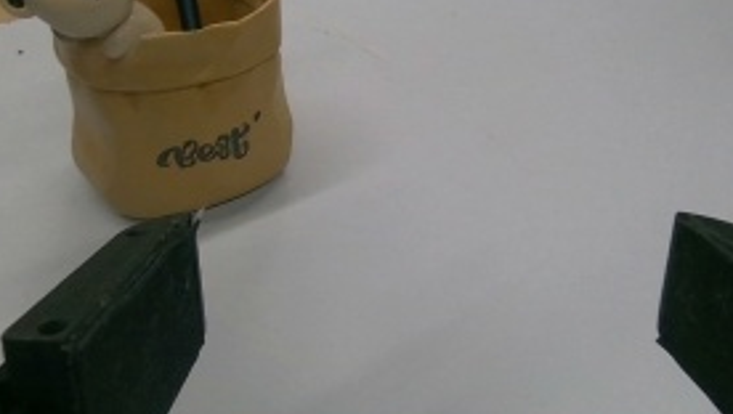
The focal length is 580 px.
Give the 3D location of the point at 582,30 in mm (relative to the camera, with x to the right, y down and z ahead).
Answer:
(132, -107, 349)

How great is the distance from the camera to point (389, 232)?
226 mm

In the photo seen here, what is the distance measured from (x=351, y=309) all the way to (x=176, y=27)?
133 millimetres

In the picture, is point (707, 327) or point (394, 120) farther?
point (394, 120)

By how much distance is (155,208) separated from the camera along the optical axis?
21.5 cm

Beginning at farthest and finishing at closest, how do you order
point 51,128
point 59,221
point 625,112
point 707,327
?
1. point 625,112
2. point 51,128
3. point 59,221
4. point 707,327

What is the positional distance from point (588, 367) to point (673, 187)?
109 mm

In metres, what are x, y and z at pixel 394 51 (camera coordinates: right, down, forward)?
(0.016, -0.086, 0.321)

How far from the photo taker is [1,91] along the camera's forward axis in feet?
0.913

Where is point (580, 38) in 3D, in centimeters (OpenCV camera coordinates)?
(12.7, -10.0, 34.2)

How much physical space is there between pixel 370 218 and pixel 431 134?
0.207ft

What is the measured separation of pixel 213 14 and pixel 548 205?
0.517ft

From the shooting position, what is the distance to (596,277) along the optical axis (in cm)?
21.5

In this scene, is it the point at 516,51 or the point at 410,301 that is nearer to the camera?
the point at 410,301

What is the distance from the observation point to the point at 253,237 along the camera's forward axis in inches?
8.72

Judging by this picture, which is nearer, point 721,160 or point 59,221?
point 59,221

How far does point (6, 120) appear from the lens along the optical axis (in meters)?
0.264

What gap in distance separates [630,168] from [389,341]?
0.145m

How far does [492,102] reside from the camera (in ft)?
0.957

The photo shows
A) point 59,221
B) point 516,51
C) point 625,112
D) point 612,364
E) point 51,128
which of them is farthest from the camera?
point 516,51

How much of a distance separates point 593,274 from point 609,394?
49 millimetres

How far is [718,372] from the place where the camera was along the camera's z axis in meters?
0.084

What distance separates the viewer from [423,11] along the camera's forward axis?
356 mm
